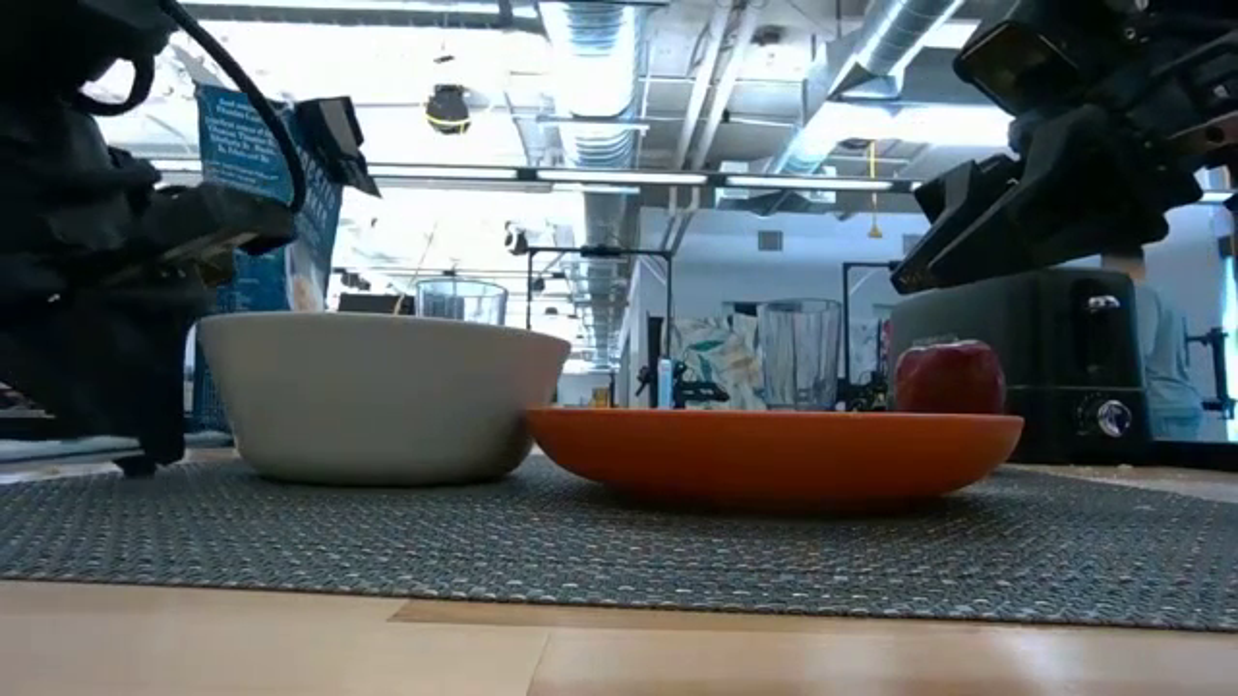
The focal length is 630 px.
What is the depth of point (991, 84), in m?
0.30
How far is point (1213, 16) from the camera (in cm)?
27.8
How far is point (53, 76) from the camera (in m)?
0.25
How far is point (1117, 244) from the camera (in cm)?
24.2
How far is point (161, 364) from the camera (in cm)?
28.4
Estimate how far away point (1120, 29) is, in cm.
24.9
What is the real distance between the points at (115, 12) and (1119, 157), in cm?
36.6
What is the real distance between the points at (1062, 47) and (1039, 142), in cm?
4.2
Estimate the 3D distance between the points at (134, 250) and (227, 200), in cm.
3.8
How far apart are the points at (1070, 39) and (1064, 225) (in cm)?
7.9
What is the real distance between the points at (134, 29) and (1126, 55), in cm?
39.0
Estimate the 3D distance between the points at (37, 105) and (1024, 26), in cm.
40.7
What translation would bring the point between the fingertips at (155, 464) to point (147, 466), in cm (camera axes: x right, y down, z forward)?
-0.4, 0.1, 0.0
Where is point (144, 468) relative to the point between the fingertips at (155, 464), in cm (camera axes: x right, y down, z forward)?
-0.4, 0.1, -0.2
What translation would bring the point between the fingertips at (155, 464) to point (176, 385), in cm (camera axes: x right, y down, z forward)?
0.6, -3.6, 0.5
